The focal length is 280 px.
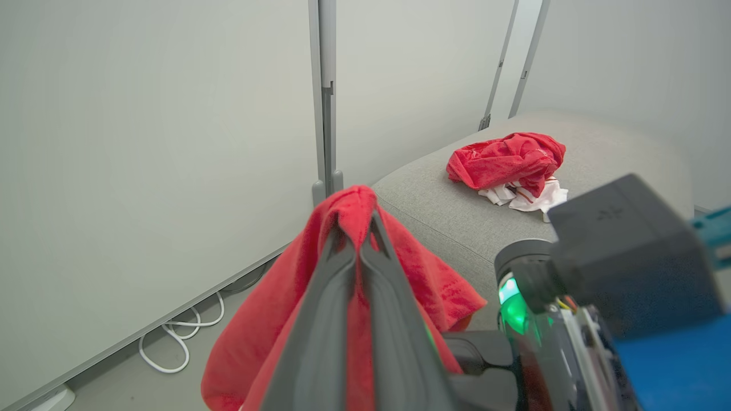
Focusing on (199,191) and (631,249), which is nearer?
(631,249)

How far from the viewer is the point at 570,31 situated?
1074 mm

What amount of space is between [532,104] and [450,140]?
17.04 inches

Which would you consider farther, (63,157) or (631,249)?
(63,157)

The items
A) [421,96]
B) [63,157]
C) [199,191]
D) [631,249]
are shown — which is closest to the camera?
[631,249]

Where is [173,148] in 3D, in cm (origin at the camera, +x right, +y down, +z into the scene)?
(-33.4, -8.6, 48.3)

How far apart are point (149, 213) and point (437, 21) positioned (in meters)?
0.93

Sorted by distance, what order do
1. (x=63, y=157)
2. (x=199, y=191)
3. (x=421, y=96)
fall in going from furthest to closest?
(x=421, y=96) → (x=199, y=191) → (x=63, y=157)

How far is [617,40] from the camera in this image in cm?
96.3

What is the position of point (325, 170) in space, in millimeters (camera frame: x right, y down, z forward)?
(-107, -75, 788)

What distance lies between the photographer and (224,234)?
0.63m

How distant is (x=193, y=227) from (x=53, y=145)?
0.847 feet

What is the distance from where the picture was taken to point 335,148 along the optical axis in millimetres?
787

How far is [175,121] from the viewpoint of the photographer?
46.9 cm

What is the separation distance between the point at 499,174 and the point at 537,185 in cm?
6.1

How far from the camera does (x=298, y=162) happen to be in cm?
70.7

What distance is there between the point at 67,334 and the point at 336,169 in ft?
2.18

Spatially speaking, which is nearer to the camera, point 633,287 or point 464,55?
point 633,287

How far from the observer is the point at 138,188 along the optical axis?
466 millimetres

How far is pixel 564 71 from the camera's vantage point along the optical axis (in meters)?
1.14

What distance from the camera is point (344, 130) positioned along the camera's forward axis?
782mm

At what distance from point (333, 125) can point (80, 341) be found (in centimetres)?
68.8

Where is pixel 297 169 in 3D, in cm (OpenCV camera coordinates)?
(-16.8, -7.1, 71.1)
